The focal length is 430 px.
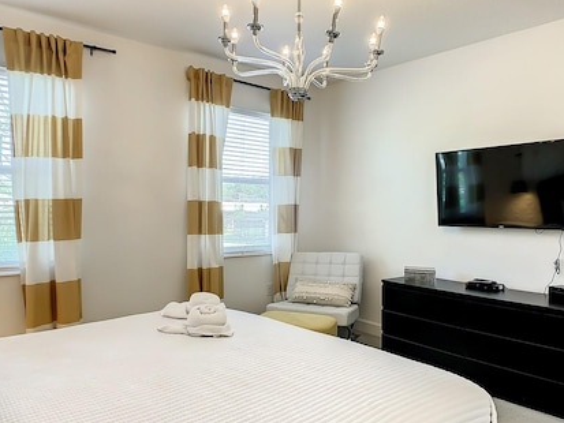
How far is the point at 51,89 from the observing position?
313 centimetres

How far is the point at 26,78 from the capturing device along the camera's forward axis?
3.05m

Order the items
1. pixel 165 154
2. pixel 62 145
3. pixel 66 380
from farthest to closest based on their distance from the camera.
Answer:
pixel 165 154 > pixel 62 145 > pixel 66 380

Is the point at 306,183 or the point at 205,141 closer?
the point at 205,141

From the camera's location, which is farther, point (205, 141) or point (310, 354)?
point (205, 141)

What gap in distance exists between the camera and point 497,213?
3.32m

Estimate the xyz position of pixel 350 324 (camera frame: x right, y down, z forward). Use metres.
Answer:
(0.60, 1.00, 3.74)

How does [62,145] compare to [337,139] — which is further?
[337,139]

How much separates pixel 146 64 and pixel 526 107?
120 inches

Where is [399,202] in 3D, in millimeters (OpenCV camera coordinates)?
(1136, -78, 4145)

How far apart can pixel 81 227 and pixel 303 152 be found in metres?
2.45

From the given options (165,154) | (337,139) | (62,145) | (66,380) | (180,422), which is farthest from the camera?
(337,139)

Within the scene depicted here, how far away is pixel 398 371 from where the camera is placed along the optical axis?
1621mm

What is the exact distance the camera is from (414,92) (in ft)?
13.2

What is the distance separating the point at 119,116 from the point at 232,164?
1115 mm

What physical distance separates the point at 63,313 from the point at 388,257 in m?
2.87

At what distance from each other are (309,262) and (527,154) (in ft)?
7.03

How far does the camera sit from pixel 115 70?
3.53 metres

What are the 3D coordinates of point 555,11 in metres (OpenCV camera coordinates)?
(1.89, -1.38, 3.02)

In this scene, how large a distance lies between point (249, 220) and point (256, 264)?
17.5 inches

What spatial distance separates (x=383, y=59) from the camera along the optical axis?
4021 mm

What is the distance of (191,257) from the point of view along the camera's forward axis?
3.78 meters

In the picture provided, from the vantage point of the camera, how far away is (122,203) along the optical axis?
3.54 m
